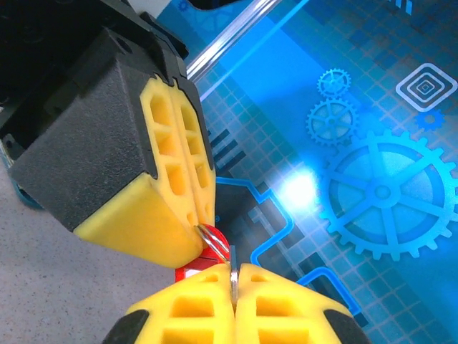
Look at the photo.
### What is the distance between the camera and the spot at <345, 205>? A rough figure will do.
65 centimetres

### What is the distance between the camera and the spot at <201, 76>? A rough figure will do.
88 centimetres

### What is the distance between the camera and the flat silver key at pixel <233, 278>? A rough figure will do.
8 centimetres

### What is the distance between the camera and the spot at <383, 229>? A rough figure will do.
61 centimetres

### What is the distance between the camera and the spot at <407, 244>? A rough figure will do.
58 centimetres

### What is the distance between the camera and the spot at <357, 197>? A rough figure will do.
64 centimetres

